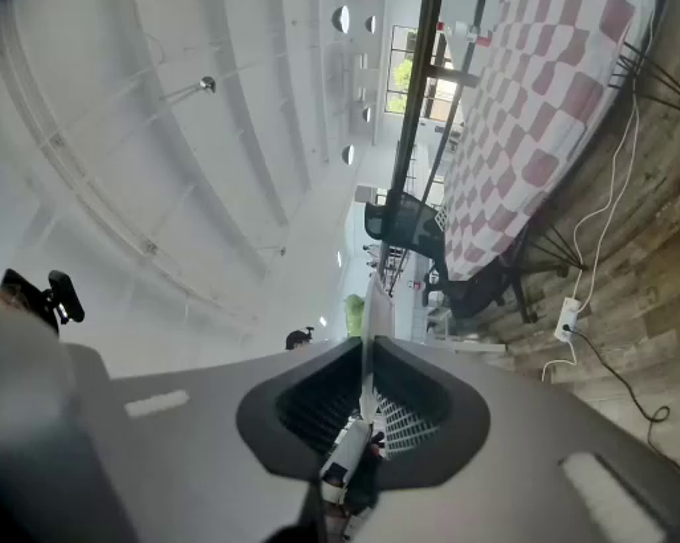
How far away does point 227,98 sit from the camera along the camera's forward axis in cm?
242.8

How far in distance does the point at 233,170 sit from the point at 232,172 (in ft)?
0.192

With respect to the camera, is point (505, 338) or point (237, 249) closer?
point (505, 338)

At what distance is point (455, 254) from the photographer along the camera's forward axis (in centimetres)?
72.7

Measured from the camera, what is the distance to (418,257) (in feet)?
4.941

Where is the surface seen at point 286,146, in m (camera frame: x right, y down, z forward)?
(-1.350, -2.918, 4.218)

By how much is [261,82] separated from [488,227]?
14.800ft

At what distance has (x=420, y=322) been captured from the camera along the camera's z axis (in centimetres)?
135.3

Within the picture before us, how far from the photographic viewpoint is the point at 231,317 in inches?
143.26

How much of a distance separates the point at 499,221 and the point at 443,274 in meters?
0.919

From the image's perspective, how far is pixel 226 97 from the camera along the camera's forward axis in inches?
93.95

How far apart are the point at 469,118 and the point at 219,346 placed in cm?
448.7

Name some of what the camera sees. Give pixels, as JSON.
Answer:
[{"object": "plate", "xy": [369, 307]}]

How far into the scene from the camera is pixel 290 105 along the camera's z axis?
3611 millimetres

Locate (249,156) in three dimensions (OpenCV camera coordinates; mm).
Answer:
(-1865, -2203, 3512)

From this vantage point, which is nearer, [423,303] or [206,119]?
[423,303]

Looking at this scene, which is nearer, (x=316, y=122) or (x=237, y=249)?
(x=237, y=249)

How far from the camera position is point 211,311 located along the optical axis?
3151 mm
